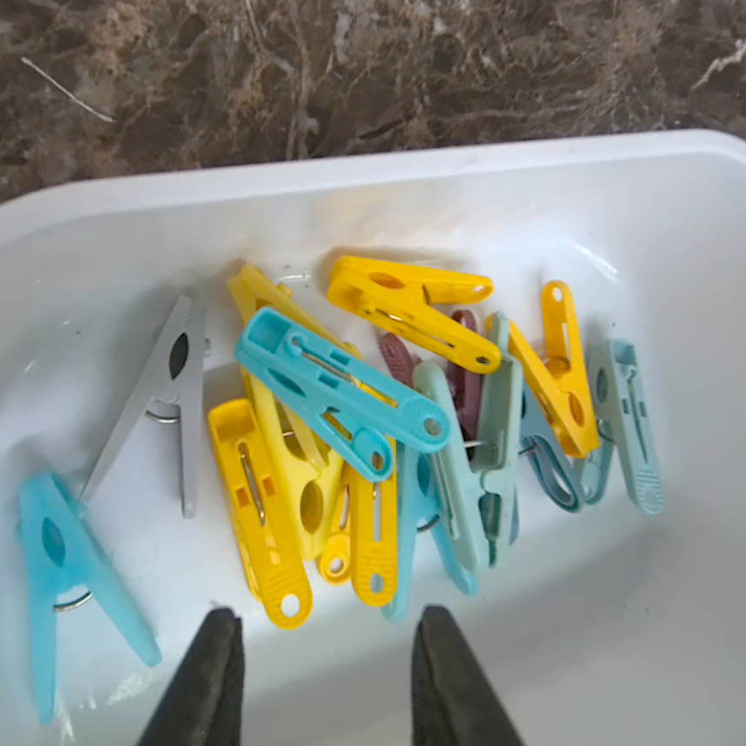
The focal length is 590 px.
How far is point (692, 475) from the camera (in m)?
0.21
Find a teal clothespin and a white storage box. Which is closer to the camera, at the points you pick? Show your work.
Teal clothespin: pixel (319, 381), depth ≈ 14.2 cm
White storage box: pixel (674, 639), depth ≈ 19.7 cm
Comparison: 14.2 < 19.7
Closer to the camera: teal clothespin
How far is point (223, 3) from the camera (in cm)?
18.1
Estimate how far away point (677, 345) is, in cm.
21.0
